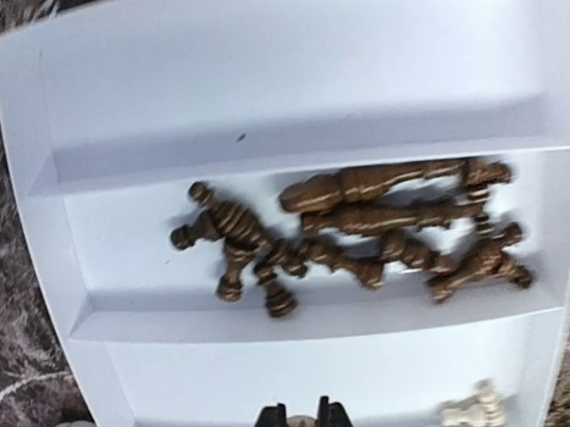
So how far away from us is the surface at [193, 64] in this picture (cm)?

18.6 cm

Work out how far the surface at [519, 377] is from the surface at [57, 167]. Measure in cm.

30.0 cm

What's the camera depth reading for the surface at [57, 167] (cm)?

20.7 cm

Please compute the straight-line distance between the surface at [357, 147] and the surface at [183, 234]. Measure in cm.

9.4 cm

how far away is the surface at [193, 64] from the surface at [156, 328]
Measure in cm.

14.0 cm

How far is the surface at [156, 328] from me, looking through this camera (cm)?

21.7 cm

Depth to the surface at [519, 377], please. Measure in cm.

22.1 cm

